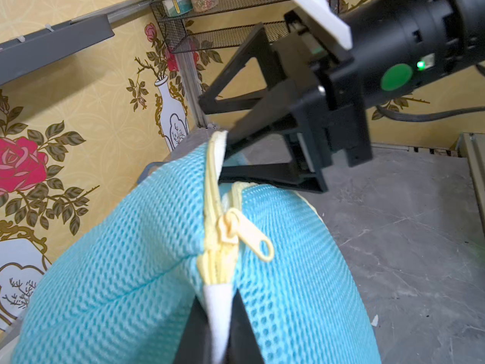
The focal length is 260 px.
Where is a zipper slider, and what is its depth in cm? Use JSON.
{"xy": [235, 227], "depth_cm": 9.6}
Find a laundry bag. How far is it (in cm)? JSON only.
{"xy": [184, 243], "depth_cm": 9.6}
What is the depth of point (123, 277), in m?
0.11
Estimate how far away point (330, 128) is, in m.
0.13
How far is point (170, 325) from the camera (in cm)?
9.3
